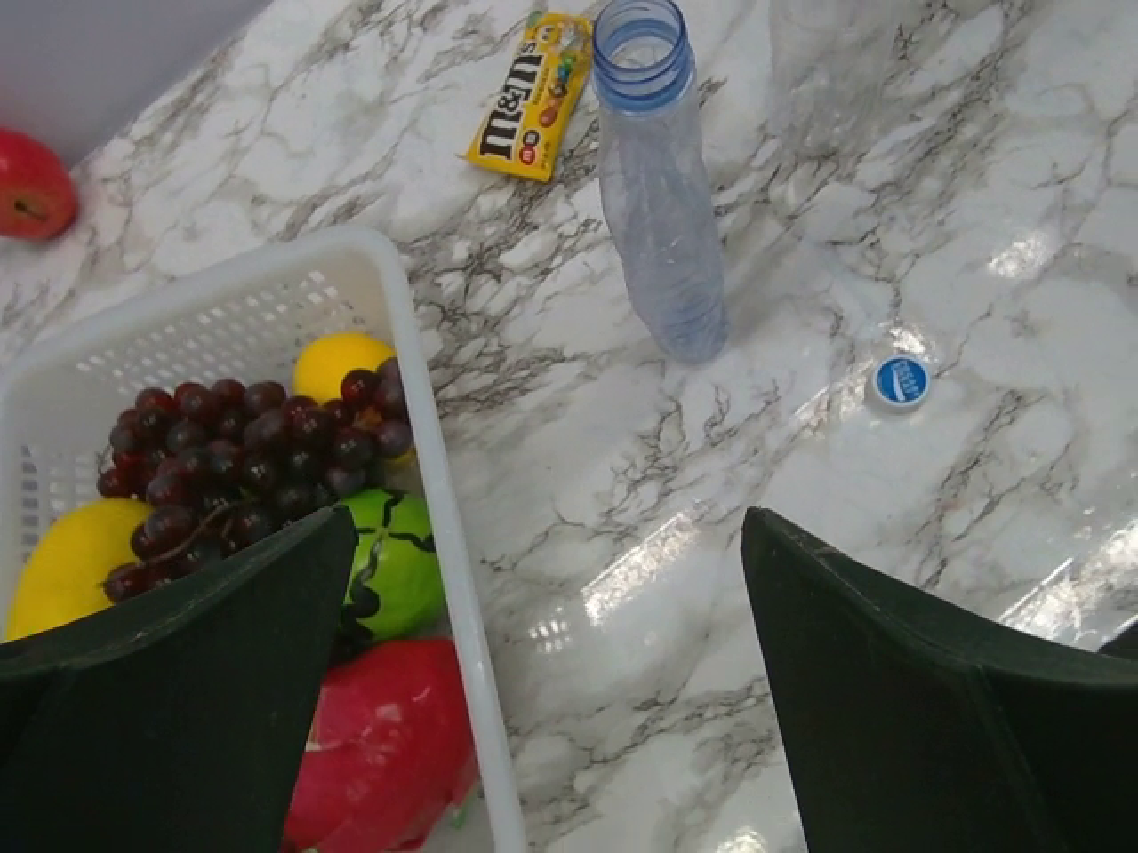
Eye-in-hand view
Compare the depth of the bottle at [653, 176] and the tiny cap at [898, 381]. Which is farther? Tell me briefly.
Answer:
Farther: the tiny cap
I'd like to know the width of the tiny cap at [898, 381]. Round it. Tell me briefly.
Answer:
Something like 3 cm.
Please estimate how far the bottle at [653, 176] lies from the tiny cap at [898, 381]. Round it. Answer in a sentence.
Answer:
My estimate is 19 cm.
